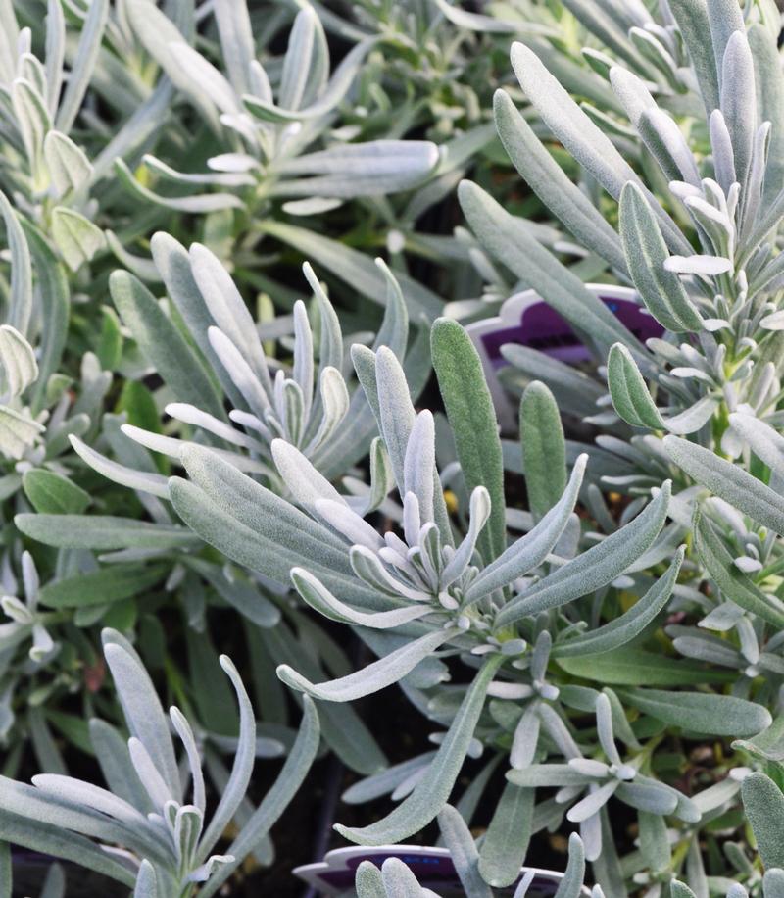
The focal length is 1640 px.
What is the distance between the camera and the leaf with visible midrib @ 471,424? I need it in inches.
About 12.8 in
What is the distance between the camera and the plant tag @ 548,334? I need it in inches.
About 15.5 in
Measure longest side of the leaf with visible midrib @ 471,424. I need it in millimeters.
About 47 mm
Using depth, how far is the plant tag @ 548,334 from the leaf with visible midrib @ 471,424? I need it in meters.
About 0.076 m
